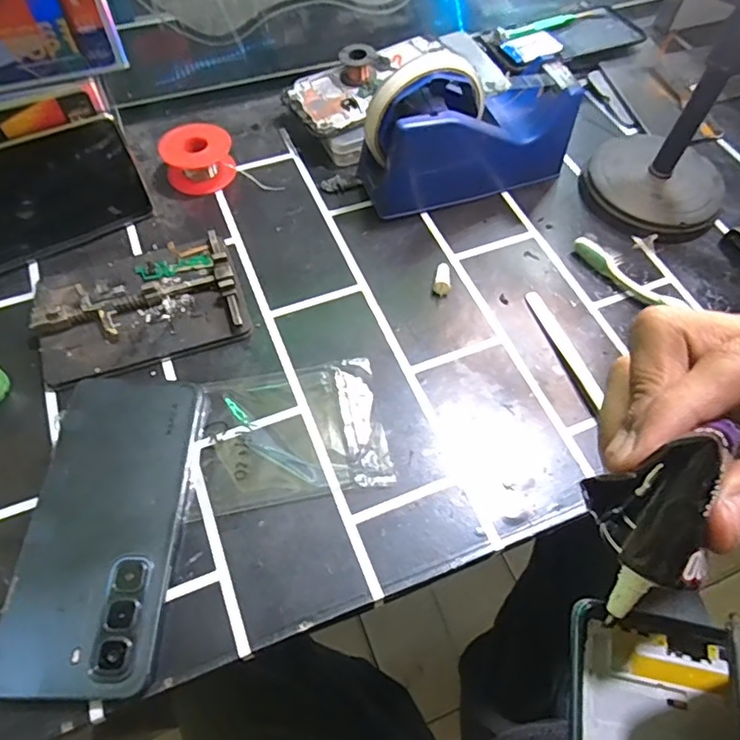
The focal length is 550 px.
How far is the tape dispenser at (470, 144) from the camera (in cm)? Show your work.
Endpoints: (361, 149), (582, 96)
Actual size ≈ 16.7 cm
Size in pixels = √((582 − 361)² + (149 − 96)²) = 227 px
Distance from the camera = focal length × actual size / size in pixels = 550 × 16.7 / 227 = 40.5 cm
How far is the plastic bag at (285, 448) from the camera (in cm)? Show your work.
Endpoints: (201, 458), (383, 425)
Actual size ≈ 11.0 cm
Size in pixels = √((383 − 201)² + (458 − 425)²) = 185 px
Distance from the camera = focal length × actual size / size in pixels = 550 × 11.0 / 185 = 32.7 cm
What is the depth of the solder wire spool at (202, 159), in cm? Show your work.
Endpoints: (160, 158), (233, 158)
Actual size ≈ 5.7 cm
Size in pixels = 233 − 160 = 73 px
Distance from the camera = focal length × actual size / size in pixels = 550 × 5.7 / 73 = 42.9 cm
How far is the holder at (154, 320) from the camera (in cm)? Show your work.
Endpoints: (35, 336), (238, 278)
Actual size ≈ 14.0 cm
Size in pixels = √((238 − 35)² + (336 − 278)²) = 211 px
Distance from the camera = focal length × actual size / size in pixels = 550 × 14.0 / 211 = 36.5 cm
